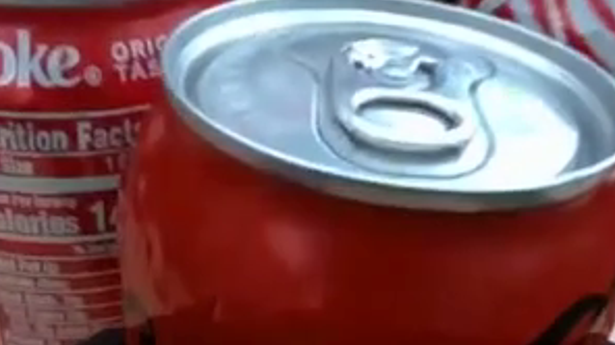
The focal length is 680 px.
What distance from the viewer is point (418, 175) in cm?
6.7

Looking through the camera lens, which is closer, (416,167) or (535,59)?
(416,167)

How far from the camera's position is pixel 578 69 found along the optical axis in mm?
89

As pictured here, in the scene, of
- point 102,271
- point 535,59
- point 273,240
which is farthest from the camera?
point 102,271

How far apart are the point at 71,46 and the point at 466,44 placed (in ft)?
0.197

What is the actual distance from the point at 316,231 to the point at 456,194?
0.014 meters

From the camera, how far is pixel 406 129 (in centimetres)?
7.2

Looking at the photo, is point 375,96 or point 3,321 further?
point 3,321

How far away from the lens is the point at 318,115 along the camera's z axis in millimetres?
75

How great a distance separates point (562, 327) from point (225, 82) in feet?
0.152

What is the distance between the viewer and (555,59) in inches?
3.61

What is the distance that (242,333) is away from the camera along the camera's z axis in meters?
0.069

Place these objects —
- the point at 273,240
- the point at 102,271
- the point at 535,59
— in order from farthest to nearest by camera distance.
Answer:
the point at 102,271, the point at 535,59, the point at 273,240

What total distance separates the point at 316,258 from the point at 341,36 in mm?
38

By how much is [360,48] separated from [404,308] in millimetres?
37

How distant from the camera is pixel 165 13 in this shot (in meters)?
0.113

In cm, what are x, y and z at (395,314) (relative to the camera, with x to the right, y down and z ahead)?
(0.9, 1.4, 6.6)

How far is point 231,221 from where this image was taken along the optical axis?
6.9cm

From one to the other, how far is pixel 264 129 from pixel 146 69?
4.7 centimetres

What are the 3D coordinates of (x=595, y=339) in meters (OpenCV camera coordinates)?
(0.034, 0.020, 0.077)

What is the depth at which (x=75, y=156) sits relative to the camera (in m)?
0.110

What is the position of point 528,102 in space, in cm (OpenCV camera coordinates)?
(2.7, -0.8, 8.2)
